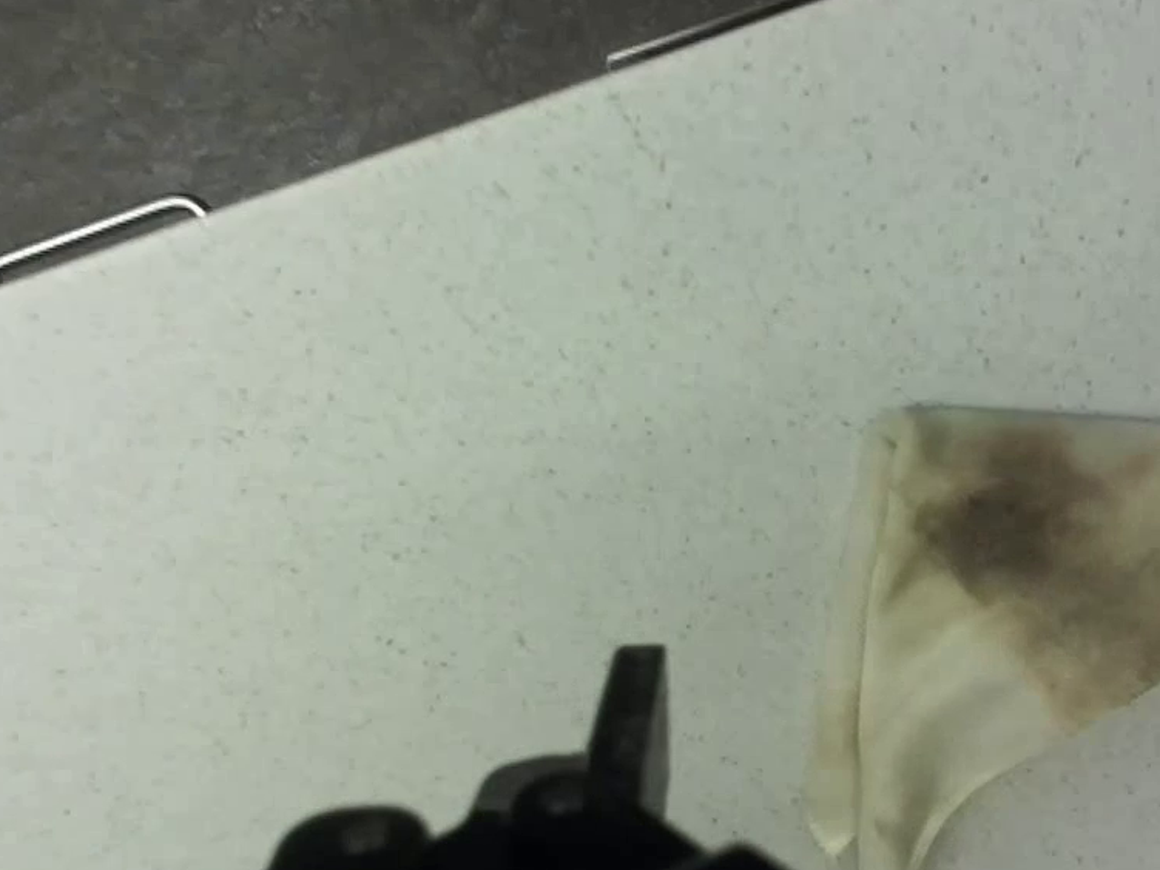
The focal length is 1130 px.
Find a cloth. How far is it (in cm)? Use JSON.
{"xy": [1075, 540], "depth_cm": 40.4}
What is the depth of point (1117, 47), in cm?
37.1
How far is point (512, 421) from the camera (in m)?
0.410
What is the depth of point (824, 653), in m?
0.442
